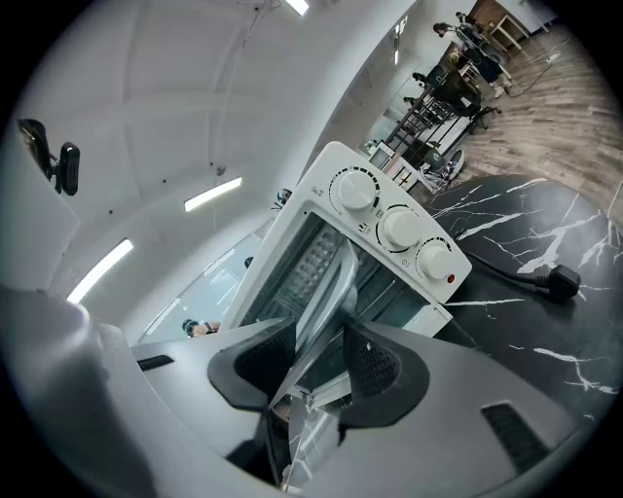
> Would the surface at (235, 194) be farther from the viewpoint than the surface at (196, 160)? Return a boolean.
true
> what is distance of the surface at (336, 173) to the camera
(in feet)
0.5 ft
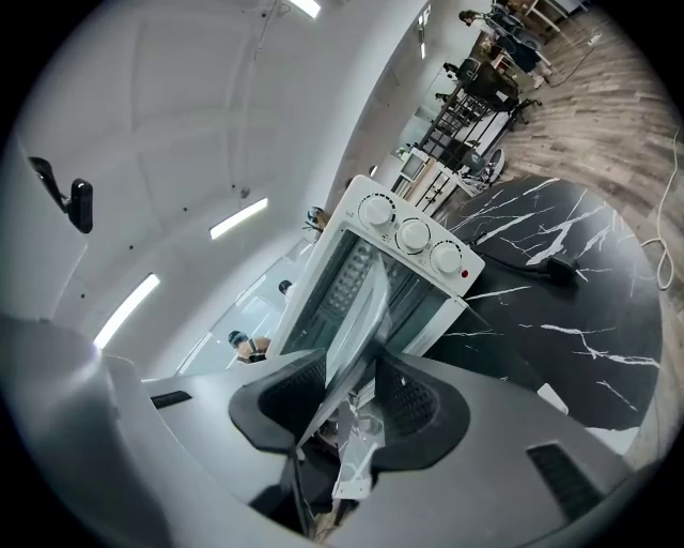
> Would the surface at (322, 127) be farther from the viewpoint than the surface at (331, 177)? Return a boolean.
false
> what is distance of the surface at (220, 196) to the camera
(in feet)
8.1 ft
